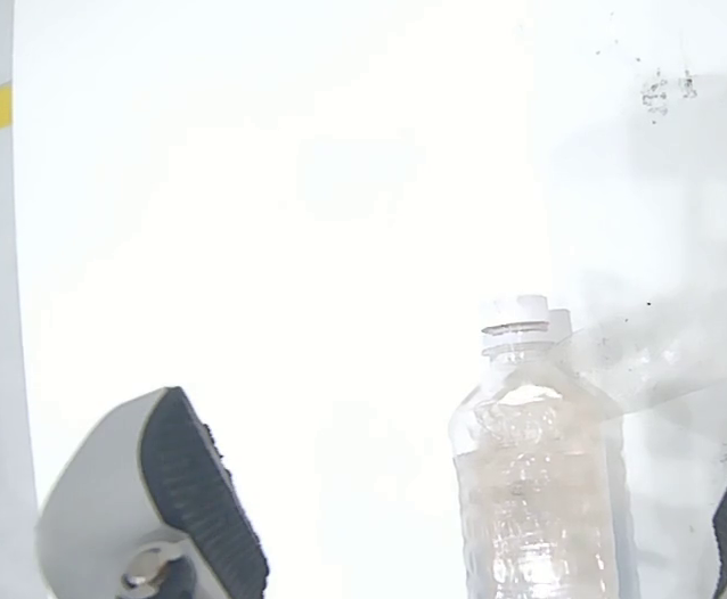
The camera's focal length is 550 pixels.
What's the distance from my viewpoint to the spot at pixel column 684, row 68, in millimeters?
Approximately 239mm.
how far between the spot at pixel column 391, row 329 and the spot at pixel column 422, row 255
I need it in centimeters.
Approximately 4.1cm.
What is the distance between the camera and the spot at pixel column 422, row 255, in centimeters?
Approximately 28.4cm.
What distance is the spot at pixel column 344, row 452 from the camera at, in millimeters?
Approximately 290mm.
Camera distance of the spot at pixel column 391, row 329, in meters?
Approximately 0.286m.
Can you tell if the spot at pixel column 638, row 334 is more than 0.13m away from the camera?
Yes.
